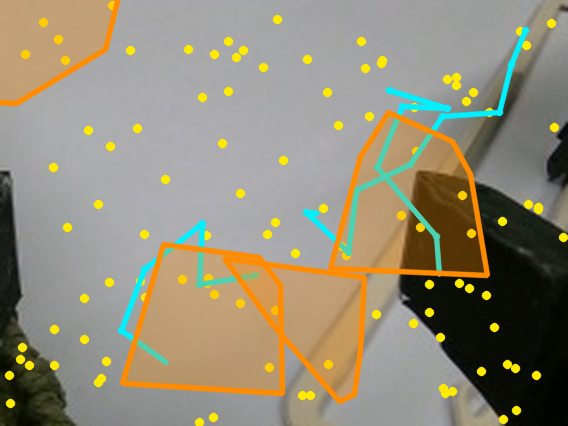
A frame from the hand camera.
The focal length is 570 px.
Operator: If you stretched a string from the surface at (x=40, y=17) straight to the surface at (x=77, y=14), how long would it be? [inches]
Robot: roughly 1.0 inches
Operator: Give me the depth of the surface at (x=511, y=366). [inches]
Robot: roughly 3.4 inches
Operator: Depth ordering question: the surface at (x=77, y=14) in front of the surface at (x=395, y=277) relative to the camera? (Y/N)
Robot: N
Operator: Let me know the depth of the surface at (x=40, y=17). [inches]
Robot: roughly 15.2 inches
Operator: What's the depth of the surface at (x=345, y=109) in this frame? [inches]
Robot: roughly 14.1 inches
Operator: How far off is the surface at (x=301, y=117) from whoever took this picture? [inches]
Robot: roughly 13.7 inches
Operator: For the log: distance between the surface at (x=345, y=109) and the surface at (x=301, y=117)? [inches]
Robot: roughly 1.2 inches
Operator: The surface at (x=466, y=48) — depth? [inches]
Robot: roughly 16.7 inches
